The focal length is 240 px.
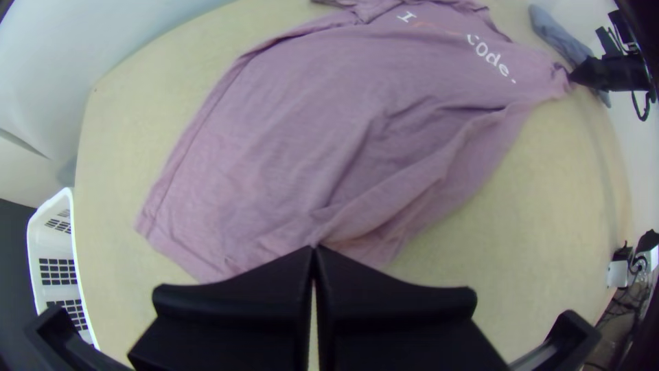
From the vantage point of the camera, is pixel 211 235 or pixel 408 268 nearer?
pixel 408 268

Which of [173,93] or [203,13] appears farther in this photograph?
[203,13]

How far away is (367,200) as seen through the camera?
0.653 ft

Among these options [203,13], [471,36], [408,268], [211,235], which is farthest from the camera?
[203,13]

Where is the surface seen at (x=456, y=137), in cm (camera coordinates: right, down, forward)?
(14.7, -5.4, 20.6)

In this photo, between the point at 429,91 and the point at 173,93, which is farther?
the point at 173,93

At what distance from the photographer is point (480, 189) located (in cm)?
19.9

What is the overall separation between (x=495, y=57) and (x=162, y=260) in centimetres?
51.6

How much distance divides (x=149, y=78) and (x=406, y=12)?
1.318 ft

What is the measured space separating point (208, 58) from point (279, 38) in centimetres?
10.2

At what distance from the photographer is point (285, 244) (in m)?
0.205

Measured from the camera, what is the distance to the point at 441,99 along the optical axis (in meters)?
0.222

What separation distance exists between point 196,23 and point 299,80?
24.8 cm

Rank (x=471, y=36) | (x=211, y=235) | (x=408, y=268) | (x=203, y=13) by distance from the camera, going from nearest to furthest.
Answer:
(x=408, y=268) < (x=211, y=235) < (x=471, y=36) < (x=203, y=13)

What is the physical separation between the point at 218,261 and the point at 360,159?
16.7 cm

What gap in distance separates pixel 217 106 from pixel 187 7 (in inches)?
10.15

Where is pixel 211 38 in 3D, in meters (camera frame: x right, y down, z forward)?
(-0.150, -0.225, 0.275)

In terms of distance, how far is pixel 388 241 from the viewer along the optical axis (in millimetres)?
197

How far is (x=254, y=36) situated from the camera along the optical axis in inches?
10.44

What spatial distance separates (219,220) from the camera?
0.712ft

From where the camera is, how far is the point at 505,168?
7.88 inches

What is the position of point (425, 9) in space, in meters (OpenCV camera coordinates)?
(0.176, -0.280, 0.257)

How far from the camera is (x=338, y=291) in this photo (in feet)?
0.165
